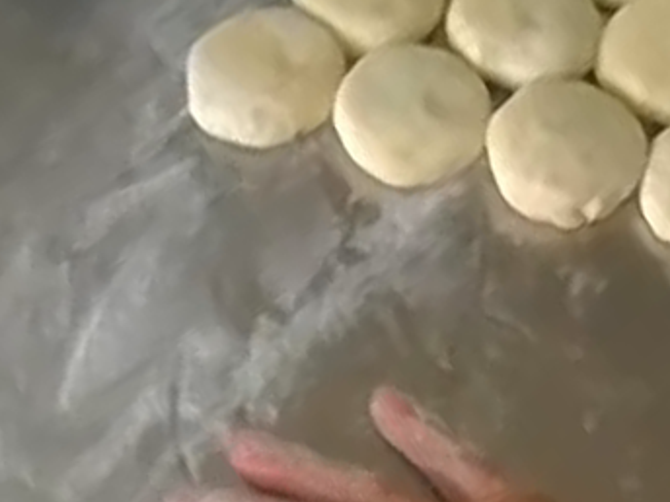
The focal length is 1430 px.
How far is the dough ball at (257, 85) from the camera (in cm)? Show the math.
Edges: (185, 70), (346, 70)
True span ≈ 6.1 cm
Apparent span = 346 − 185 = 161 px
Depth = focal length × true span ÷ apparent span = 1430 × 6.1 ÷ 161 = 54.2 cm
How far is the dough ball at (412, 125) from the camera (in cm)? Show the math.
Edges: (332, 110), (492, 110)
True span ≈ 6.0 cm
Apparent span = 492 − 332 = 160 px
Depth = focal length × true span ÷ apparent span = 1430 × 6.0 ÷ 160 = 53.6 cm
